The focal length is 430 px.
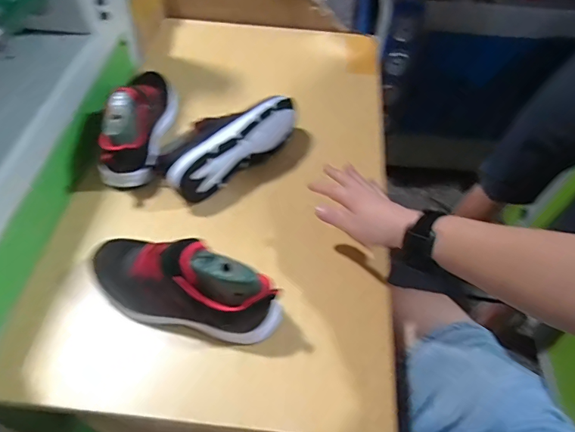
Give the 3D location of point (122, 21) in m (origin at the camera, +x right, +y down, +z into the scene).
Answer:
(-0.289, -0.340, 0.754)

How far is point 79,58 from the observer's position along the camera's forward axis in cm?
67.3

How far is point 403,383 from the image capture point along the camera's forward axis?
0.559m

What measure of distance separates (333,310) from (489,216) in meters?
1.109

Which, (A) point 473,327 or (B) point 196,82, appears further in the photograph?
(B) point 196,82

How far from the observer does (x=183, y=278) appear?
474mm

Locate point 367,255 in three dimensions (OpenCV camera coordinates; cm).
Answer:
(11.2, 5.5, 60.7)

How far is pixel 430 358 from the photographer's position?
0.557 meters

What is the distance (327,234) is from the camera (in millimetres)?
621

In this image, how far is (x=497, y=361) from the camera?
1.756ft

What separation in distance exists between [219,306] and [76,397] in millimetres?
188

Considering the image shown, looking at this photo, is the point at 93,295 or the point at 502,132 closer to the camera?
the point at 93,295

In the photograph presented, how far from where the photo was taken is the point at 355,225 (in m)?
0.546

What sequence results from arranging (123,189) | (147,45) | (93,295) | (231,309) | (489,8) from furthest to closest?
(489,8) > (147,45) > (123,189) > (93,295) > (231,309)

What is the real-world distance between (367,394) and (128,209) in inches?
16.34

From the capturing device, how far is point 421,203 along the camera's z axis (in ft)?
5.749

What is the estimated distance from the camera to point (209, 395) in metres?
0.485

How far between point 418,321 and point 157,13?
0.806 metres

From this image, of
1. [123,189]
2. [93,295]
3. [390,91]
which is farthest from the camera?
[390,91]

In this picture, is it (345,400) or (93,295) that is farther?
(93,295)

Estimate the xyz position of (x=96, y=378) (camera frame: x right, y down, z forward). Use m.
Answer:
(-0.221, 0.188, 0.496)

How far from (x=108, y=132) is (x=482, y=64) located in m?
1.208

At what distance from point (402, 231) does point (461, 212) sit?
106.9cm
